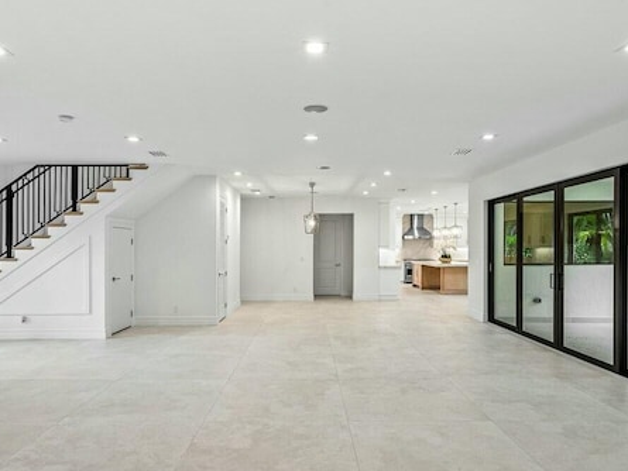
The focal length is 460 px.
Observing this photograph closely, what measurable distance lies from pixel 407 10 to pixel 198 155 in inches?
187

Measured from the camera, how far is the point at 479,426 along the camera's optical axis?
11.9 feet

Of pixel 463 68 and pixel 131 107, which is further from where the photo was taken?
pixel 131 107

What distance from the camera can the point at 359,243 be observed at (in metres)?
12.6

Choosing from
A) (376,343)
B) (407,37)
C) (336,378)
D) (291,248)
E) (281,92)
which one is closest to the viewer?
(407,37)

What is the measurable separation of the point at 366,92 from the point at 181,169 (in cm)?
464

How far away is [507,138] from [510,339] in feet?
10.7

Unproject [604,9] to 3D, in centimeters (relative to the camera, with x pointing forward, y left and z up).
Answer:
(260, -165, 129)

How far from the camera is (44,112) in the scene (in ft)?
15.5

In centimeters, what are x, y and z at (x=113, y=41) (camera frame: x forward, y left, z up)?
(302, 132, 128)

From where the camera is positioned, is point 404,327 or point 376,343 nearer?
point 376,343

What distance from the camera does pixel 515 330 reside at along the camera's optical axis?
756 cm

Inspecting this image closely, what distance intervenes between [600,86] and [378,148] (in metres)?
2.87

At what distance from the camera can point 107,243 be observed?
7480 millimetres

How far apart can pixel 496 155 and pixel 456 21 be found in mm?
4453

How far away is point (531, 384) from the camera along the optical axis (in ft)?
15.7

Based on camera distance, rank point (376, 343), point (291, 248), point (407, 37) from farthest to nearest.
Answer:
point (291, 248) > point (376, 343) > point (407, 37)

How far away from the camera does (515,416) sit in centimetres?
384

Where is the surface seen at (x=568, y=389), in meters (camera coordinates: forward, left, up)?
(4.57, -2.57, -1.57)

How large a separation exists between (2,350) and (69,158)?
3.00 meters

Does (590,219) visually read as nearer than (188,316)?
Yes

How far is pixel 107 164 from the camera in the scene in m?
7.59

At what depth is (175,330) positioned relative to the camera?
316 inches
